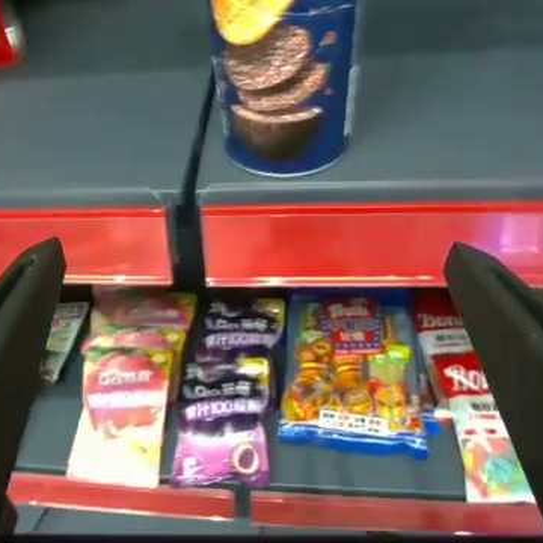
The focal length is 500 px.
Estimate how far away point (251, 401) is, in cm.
58.4
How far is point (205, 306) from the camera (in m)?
0.685
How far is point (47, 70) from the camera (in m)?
0.354
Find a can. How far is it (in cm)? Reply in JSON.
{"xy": [284, 39], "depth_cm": 19.2}
